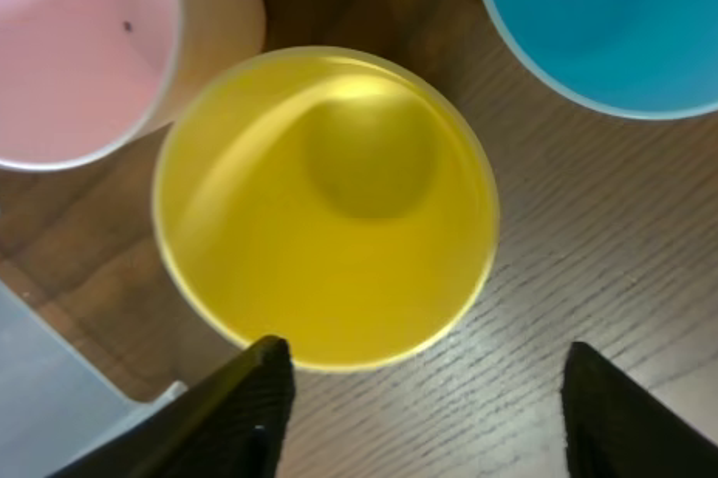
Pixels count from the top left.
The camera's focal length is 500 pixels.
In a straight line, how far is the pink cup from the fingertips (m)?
About 0.166 meters
